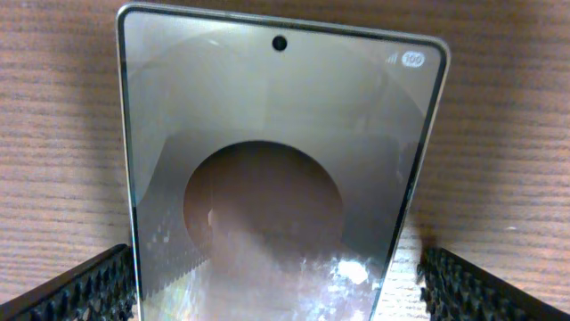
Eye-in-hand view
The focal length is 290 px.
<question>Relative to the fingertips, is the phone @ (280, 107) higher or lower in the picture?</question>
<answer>higher</answer>
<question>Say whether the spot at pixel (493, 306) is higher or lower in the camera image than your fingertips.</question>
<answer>lower</answer>
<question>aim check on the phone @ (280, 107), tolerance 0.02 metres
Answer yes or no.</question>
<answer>no</answer>
